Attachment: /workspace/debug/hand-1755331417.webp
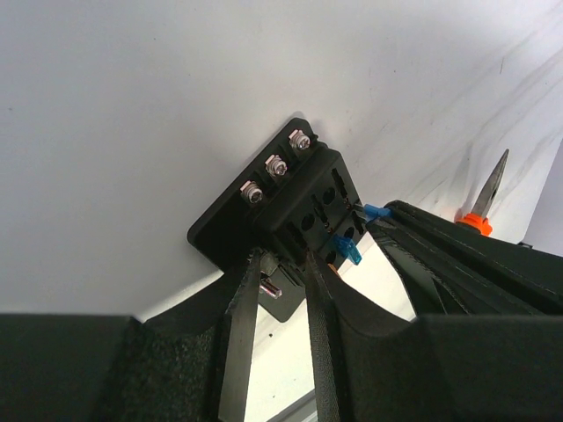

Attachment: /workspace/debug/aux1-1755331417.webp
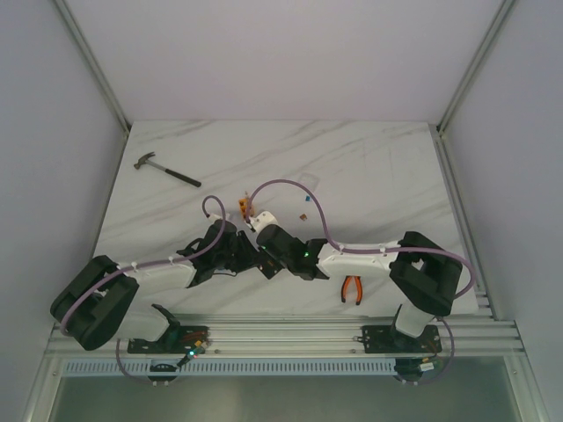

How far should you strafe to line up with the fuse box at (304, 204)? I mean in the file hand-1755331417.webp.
0.015 m to the right
